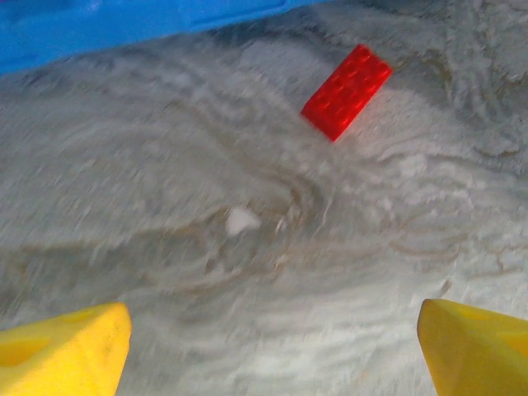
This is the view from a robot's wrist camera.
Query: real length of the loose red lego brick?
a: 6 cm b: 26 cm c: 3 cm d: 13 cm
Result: a
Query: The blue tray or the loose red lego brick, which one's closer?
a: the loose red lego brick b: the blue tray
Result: b
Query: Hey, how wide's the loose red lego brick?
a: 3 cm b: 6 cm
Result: a
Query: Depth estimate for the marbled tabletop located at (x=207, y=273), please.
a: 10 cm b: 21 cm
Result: b
